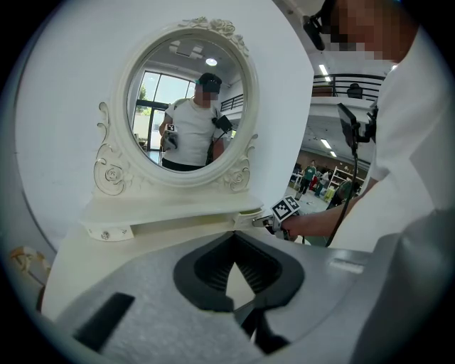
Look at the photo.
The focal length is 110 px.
Query: Identify the one closer to the camera: the spot at pixel [275, 152] or the drawer at [249, 214]. Reply in plain English.
Result: The drawer at [249, 214] is nearer.
Query: Guess how far the spot at pixel [254, 207] is from the lens. Reply in plain English.
Result: Somewhere near 49 centimeters.
Query: Can you tell if the spot at pixel [164, 230] is closer to the camera than the spot at pixel [261, 93]? Write 1 for yes and 0 for no.
Result: 1
Query: Is the gap between the camera and the spot at pixel [218, 166] smaller than 71 centimeters? Write 1 for yes and 0 for no.
Result: 1
Query: Quick one: depth of the spot at pixel [220, 205]? Reply in plain English.
Result: Around 45 centimeters.
